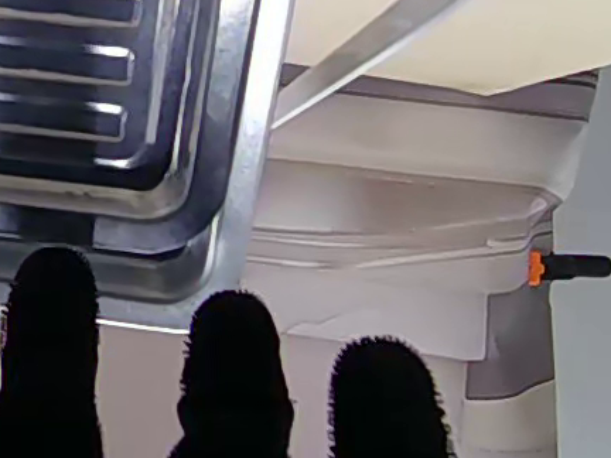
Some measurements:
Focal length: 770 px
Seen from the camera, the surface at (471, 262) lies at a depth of 581 mm.
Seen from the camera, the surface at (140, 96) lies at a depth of 163 mm.
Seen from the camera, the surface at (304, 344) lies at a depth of 538 mm.
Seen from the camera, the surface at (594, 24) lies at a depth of 464 mm.
